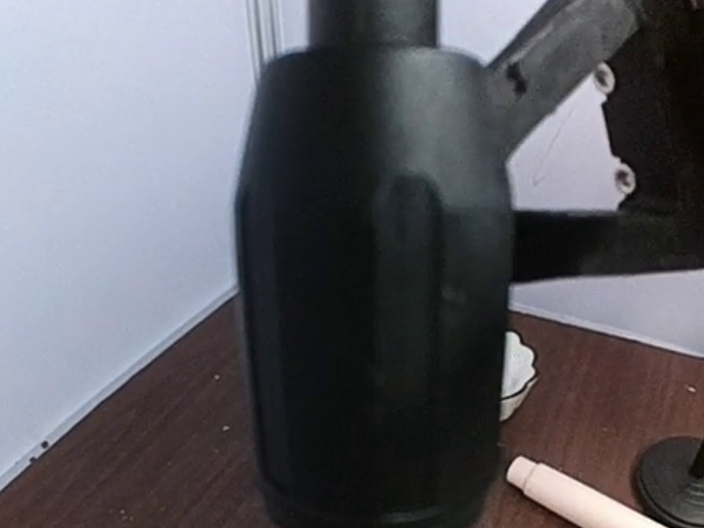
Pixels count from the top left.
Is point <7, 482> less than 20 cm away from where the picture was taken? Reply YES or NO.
NO

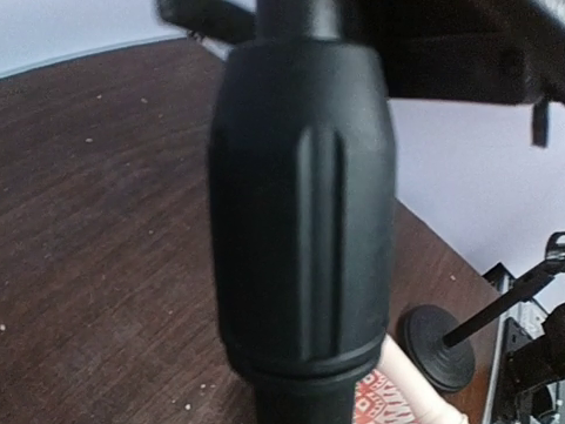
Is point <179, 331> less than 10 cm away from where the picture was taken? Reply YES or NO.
NO

